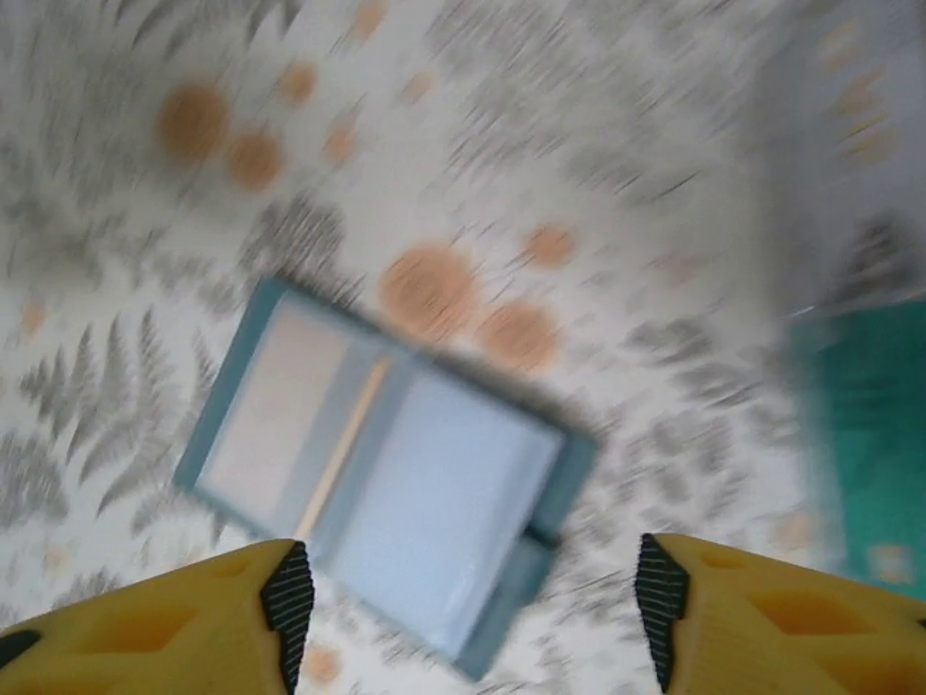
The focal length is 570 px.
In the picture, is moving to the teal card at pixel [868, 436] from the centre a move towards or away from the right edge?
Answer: Towards.
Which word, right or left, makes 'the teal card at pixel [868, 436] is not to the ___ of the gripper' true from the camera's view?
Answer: Left.
